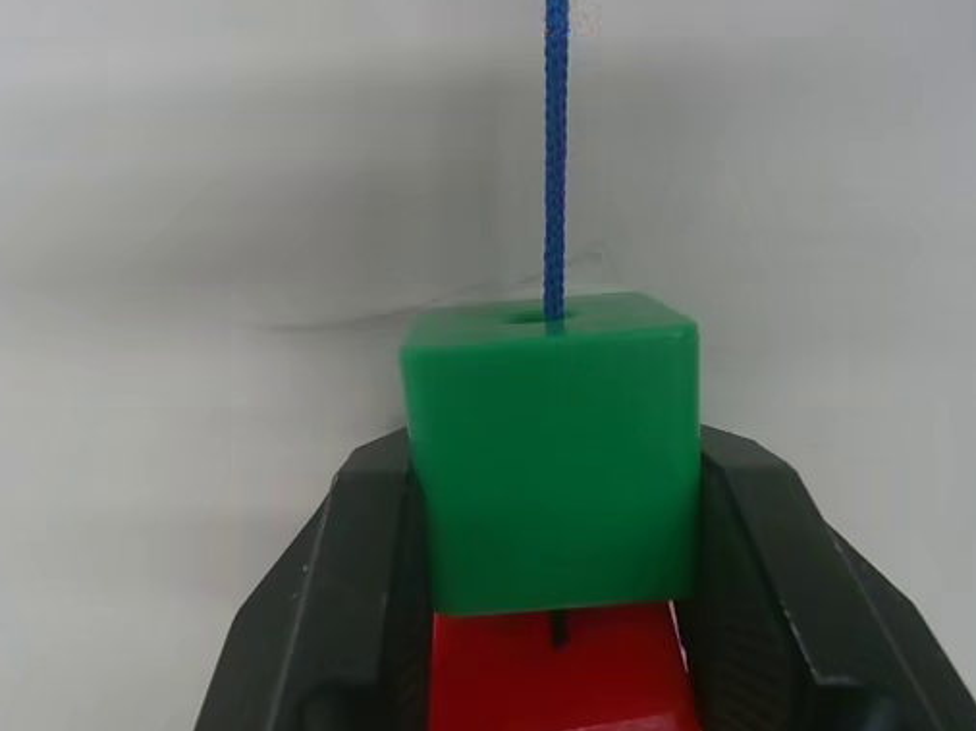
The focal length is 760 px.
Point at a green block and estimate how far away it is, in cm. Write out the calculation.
Location: (552, 434)
Endpoints: (415, 464), (699, 442)
Apparent size = √((699 - 415)² + (464 - 442)²) = 285 px
True size ≈ 2.8 cm
Depth = focal length × true size / apparent size = 760 × 2.8 / 285 = 7.5 cm
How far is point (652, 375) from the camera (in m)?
0.073
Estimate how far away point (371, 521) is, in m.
0.069
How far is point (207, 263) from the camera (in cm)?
11.0
